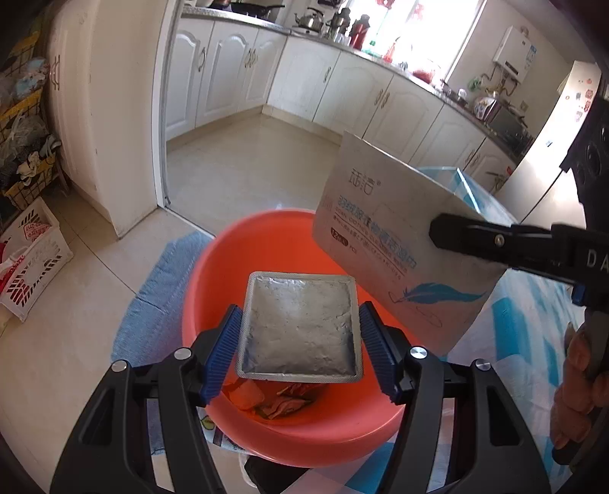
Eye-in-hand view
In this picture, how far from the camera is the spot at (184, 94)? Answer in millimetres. 843 mm
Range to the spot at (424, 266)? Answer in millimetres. 121 mm
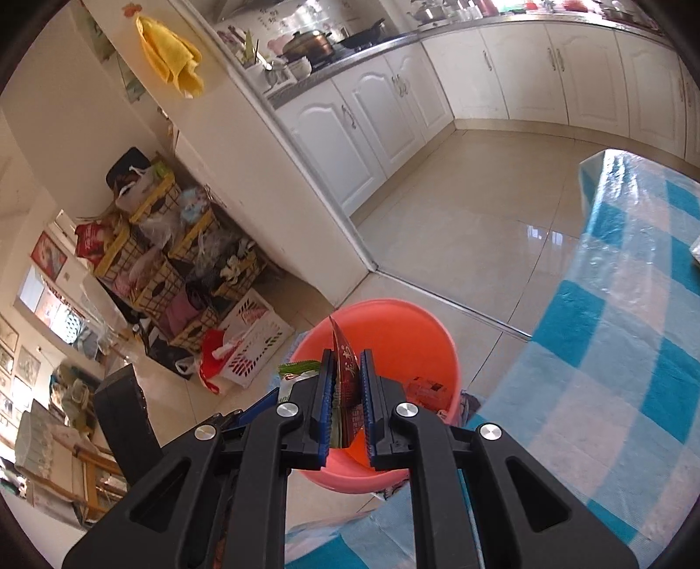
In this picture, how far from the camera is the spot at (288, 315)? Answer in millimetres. 1215 mm
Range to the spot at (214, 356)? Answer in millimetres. 991 mm
